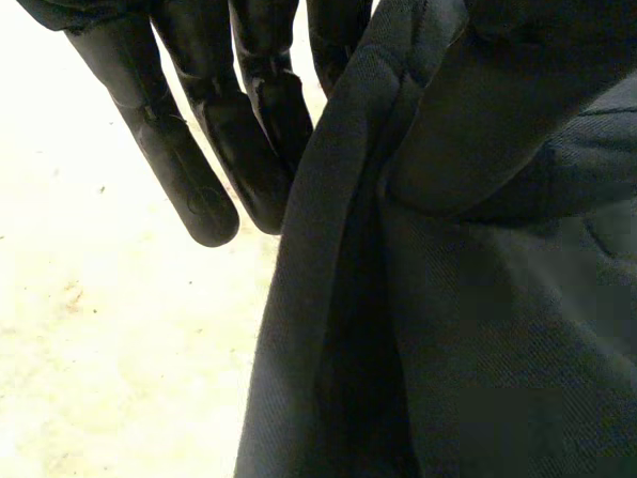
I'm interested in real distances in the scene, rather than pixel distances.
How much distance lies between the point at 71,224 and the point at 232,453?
0.372 meters

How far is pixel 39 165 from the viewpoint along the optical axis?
54.7 centimetres

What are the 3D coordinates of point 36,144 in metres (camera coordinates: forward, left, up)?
(0.548, 0.368, 0.123)

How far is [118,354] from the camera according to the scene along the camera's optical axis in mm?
545

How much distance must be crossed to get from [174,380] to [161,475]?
0.396 feet

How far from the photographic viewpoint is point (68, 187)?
0.552 m

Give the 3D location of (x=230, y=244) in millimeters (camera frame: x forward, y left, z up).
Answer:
(588, 123, -7)

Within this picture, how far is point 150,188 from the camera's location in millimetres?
572

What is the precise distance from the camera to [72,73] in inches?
22.19

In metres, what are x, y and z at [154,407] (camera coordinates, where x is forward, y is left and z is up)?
(0.548, 0.214, -0.221)

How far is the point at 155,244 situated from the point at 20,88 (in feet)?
0.881

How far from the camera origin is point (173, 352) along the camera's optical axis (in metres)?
0.559

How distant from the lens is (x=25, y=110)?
0.549 m

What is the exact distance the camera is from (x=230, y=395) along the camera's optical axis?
56.9 centimetres

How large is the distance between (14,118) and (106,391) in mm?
375

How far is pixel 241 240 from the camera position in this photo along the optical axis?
0.592 m

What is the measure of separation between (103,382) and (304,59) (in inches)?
20.87

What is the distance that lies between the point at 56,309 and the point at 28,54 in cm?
34.1
